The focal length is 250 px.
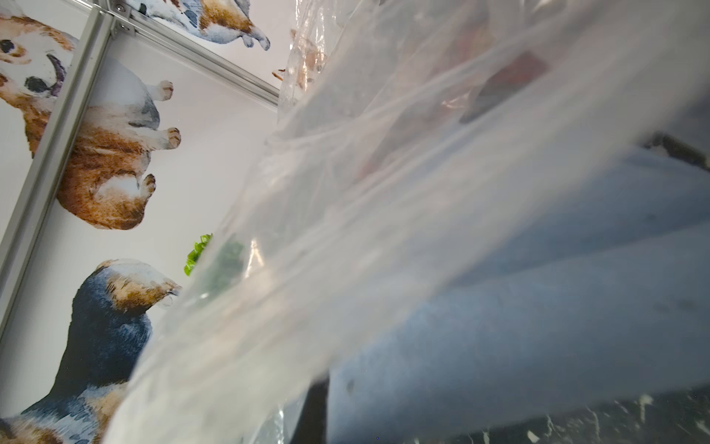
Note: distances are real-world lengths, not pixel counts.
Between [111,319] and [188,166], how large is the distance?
309mm

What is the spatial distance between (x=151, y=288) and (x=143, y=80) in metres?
0.40

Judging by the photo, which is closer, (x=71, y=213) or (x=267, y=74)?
(x=71, y=213)

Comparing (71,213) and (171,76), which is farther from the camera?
(171,76)

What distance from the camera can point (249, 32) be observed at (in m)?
0.52

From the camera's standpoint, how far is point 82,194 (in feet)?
1.48

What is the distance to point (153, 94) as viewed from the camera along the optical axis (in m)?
0.53

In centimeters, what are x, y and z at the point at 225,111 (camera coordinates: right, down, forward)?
(-29.2, -25.8, 60.7)

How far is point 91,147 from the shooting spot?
463 millimetres

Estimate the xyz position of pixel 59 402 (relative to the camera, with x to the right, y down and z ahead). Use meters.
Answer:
(-0.473, 0.273, 0.410)

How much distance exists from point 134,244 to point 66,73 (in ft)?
1.03

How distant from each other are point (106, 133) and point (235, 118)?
0.25 m

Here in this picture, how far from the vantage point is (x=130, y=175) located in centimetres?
49.1

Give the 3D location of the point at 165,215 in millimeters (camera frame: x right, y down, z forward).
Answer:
(-374, -20, 518)

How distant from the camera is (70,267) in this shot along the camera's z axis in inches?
17.00

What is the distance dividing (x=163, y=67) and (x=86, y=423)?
0.65 metres

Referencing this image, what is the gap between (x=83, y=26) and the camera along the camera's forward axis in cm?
47.5

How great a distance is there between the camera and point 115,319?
460 mm

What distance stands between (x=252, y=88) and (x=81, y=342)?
0.60 m

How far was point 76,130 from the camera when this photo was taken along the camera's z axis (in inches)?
17.53

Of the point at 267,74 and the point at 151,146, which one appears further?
the point at 267,74
